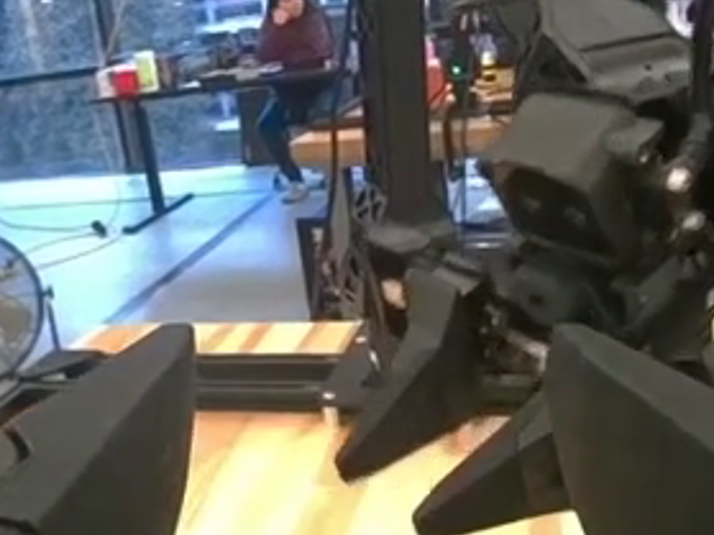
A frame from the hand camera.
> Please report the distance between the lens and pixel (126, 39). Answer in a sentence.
The range from the camera to pixel (126, 39) is 476cm.
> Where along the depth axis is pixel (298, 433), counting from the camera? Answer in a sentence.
Pixel (298, 433) appears at a camera distance of 68cm.
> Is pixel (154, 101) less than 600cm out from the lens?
Yes
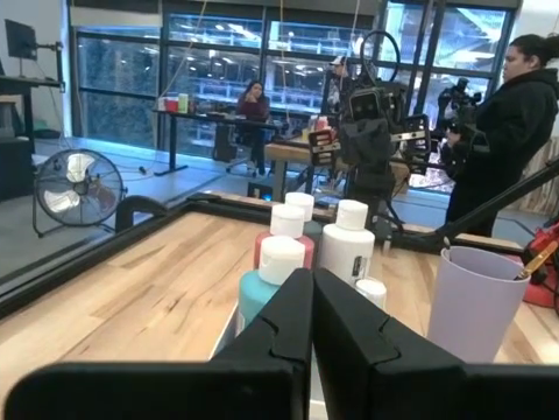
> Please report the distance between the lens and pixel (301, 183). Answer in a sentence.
The range from the camera to pixel (301, 183) is 303cm.
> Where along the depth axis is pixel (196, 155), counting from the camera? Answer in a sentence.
Pixel (196, 155) appears at a camera distance of 481cm.
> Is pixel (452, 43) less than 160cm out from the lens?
No
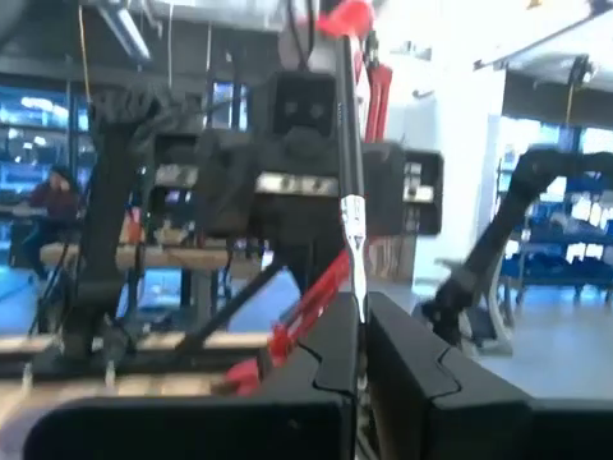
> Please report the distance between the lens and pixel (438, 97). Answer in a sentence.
The range from the camera to pixel (438, 97) is 448cm.
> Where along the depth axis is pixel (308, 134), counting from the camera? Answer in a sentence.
Pixel (308, 134) appears at a camera distance of 28cm.
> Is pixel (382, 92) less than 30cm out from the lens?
No
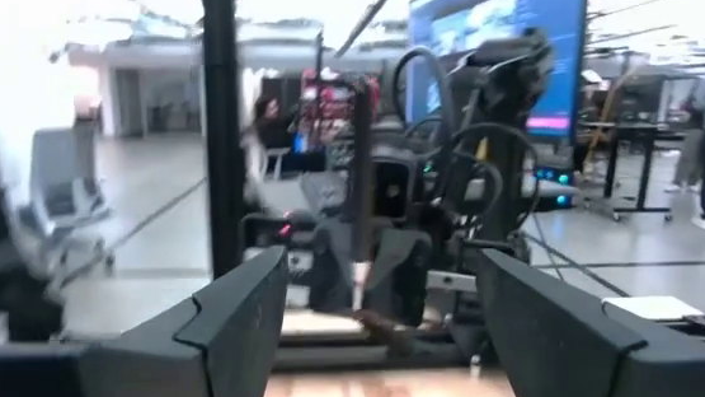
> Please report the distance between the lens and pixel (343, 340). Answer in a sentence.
The range from the camera to pixel (343, 340) is 57cm.
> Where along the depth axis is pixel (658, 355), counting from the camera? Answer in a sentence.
Pixel (658, 355) appears at a camera distance of 6cm.
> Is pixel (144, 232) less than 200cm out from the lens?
No
